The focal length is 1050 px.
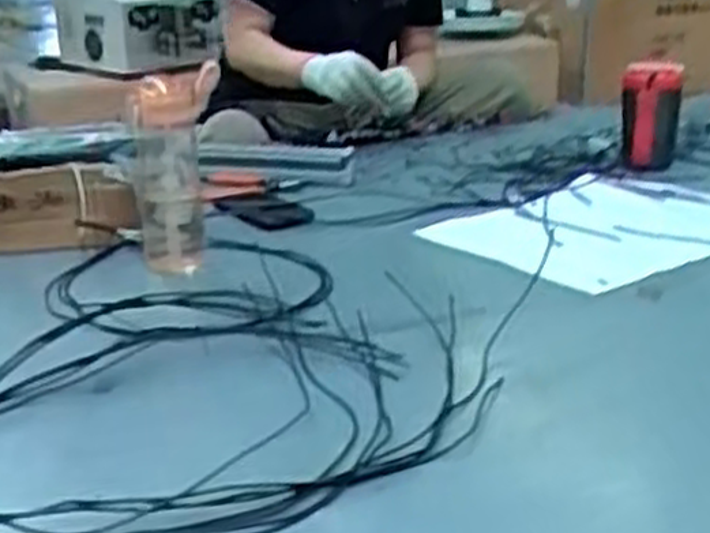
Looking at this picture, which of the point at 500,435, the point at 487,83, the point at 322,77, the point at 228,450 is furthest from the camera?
the point at 487,83

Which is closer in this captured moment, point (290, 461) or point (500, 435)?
point (290, 461)

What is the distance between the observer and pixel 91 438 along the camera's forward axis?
2.799 feet

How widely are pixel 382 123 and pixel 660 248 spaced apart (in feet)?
2.506

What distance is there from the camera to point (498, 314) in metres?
1.059

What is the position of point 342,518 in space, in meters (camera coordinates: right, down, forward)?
(-0.008, 0.172, 0.716)

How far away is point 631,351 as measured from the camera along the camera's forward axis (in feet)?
3.139

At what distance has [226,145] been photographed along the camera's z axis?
5.978 ft

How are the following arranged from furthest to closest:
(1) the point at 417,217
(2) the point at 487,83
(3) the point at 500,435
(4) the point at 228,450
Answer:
(2) the point at 487,83
(1) the point at 417,217
(3) the point at 500,435
(4) the point at 228,450

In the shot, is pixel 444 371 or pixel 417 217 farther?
pixel 417 217

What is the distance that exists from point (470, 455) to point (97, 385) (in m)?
0.334

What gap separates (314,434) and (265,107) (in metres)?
1.531

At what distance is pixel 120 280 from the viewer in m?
1.262

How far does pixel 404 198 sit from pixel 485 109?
61.9 centimetres

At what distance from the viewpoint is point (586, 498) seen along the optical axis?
73.8cm

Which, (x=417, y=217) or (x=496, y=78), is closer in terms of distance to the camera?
(x=417, y=217)

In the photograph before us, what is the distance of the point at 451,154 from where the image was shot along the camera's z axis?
6.314 ft

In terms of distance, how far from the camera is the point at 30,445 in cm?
83.6

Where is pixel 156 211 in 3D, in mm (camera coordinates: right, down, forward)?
(-244, -67, 1285)

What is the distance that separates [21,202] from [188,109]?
0.777 feet

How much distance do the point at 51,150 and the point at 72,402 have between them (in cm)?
57.6

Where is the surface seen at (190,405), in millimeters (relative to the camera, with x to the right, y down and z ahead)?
(-138, 116, 872)

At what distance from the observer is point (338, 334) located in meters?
1.029
